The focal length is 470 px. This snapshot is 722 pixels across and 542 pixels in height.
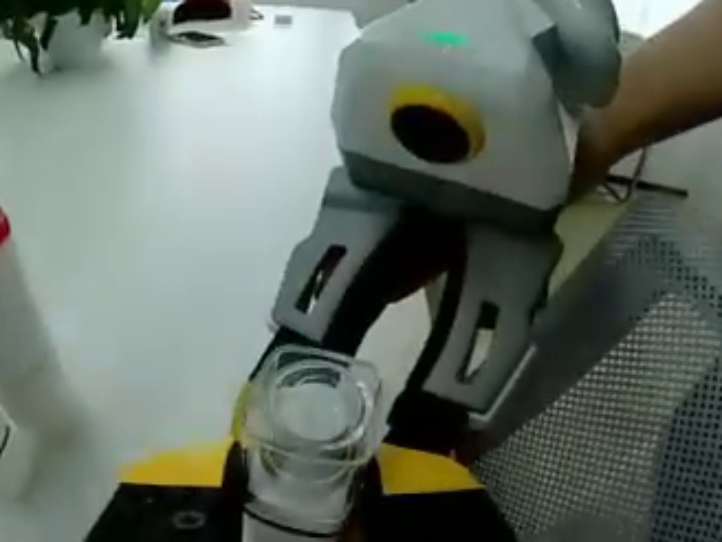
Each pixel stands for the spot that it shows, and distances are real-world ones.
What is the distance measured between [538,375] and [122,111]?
610mm

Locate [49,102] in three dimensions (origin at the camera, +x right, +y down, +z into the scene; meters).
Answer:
(-0.484, -0.260, 0.575)

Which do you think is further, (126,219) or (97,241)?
(126,219)

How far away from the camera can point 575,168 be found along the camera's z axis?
0.564 feet

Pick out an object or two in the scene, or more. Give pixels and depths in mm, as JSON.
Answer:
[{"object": "tabletop", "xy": [163, 217], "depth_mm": 377}]

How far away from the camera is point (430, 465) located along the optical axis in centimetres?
10.5

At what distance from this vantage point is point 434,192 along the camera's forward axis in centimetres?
14.8

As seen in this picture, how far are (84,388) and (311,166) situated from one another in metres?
0.334

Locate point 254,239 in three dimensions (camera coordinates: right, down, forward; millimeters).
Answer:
(-87, -26, 372)

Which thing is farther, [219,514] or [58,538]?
[58,538]

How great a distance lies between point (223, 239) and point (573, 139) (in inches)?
11.66

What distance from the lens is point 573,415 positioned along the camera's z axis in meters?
0.221

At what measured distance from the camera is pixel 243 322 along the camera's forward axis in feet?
0.976

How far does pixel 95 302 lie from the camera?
285mm

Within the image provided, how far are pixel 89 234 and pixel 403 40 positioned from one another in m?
0.335

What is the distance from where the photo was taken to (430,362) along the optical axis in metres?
0.144

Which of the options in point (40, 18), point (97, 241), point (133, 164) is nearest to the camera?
point (97, 241)

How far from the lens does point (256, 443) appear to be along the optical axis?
0.103m
